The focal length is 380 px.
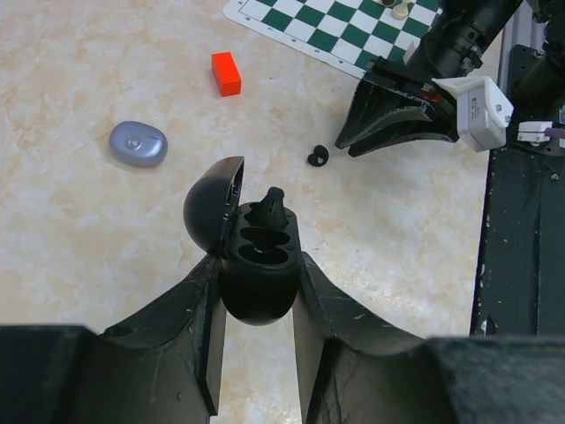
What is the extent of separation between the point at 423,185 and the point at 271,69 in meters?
0.249

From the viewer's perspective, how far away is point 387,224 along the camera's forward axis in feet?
1.452

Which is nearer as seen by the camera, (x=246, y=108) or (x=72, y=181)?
(x=72, y=181)

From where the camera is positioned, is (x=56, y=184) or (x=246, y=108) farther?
(x=246, y=108)

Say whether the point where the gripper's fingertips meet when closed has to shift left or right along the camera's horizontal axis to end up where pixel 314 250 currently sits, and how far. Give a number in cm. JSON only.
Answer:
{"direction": "right", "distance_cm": 4.4}

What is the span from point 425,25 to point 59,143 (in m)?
0.553

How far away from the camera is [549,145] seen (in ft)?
1.720

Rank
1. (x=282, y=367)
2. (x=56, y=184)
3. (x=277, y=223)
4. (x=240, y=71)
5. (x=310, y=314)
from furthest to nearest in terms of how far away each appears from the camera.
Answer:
(x=240, y=71), (x=56, y=184), (x=282, y=367), (x=277, y=223), (x=310, y=314)

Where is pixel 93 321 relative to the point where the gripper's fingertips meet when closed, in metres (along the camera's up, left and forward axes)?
(-0.083, 0.168, 0.198)

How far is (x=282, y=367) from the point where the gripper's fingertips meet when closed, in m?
0.246

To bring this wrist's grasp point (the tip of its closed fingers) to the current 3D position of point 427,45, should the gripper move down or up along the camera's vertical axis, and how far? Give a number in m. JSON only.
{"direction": "up", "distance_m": 0.181}

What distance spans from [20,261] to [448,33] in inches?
18.43

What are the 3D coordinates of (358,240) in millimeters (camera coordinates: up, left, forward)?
(-32, -84, 429)

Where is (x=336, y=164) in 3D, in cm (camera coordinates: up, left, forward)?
(5.7, -6.5, 46.6)

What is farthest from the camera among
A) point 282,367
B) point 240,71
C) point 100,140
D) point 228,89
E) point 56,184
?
point 240,71

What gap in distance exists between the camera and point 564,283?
442mm

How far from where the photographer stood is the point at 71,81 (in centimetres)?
45.5

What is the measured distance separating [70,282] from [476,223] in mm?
451

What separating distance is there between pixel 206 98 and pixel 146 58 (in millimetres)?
101

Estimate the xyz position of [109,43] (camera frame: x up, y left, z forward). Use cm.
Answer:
(22.3, 23.0, 48.9)

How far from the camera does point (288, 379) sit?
356 mm

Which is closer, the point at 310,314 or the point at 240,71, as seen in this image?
the point at 310,314

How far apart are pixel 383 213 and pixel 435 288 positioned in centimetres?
9.8

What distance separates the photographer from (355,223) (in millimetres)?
436

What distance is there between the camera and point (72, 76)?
458 mm

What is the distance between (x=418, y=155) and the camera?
493 millimetres

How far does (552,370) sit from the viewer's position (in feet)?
0.110
